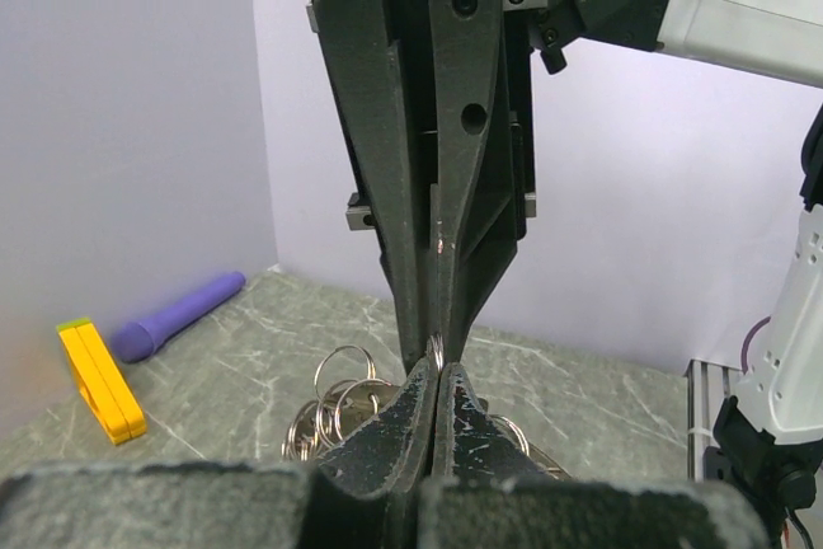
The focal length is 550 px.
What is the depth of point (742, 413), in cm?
48.7
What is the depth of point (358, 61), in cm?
16.5
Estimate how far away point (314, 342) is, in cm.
77.2
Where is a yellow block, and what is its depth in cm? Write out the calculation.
Position in the image: (98, 380)
Edges: (67, 322), (131, 438)
Apparent size = sqrt((131 - 67)**2 + (438 - 322)**2) = 132 px
Actual size ~ 14.5 cm
Distance = focal length * actual size / apparent size = 550 * 14.5 / 132 = 60.4 cm
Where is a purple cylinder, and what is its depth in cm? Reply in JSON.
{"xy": [144, 333], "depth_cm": 69.0}
